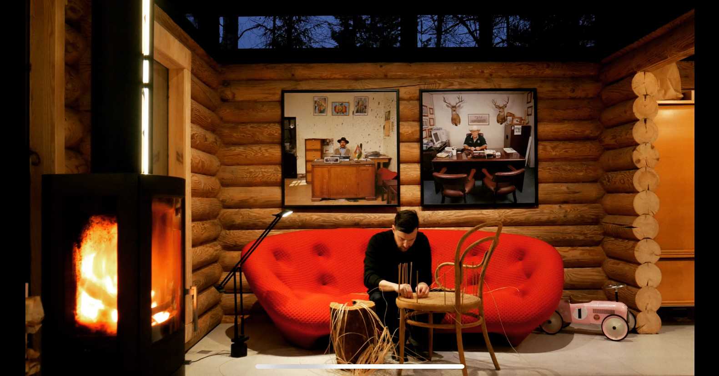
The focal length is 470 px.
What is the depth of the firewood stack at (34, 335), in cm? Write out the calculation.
Edges: (34, 295), (34, 375)
True size ~ 39.8 cm
Size in pixels = 375 - 295 = 80 px
Depth = focal length * true size / size in pixels = 470 * 39.8 / 80 = 233.8 cm
